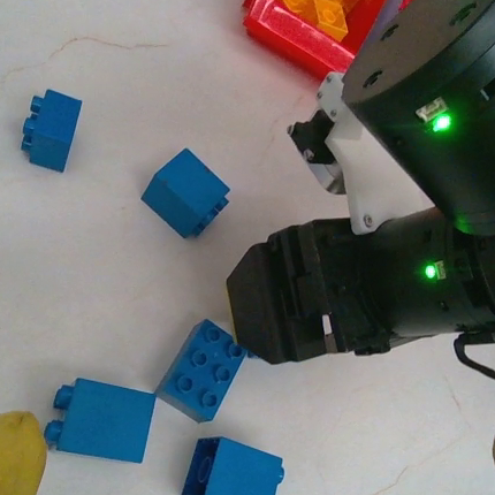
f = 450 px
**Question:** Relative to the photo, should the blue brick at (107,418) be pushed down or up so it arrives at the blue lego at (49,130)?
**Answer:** Up

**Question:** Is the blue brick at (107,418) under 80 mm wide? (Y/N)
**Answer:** Y

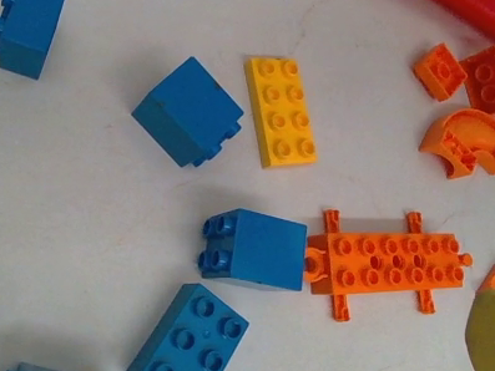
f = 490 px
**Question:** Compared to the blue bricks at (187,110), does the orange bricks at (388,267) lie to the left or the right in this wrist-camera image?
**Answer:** Right

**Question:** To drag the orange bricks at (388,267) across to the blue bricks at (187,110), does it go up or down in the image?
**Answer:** Up

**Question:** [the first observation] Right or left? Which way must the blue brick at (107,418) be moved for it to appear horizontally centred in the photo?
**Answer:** Right

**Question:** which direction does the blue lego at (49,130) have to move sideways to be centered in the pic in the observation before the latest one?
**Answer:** Right

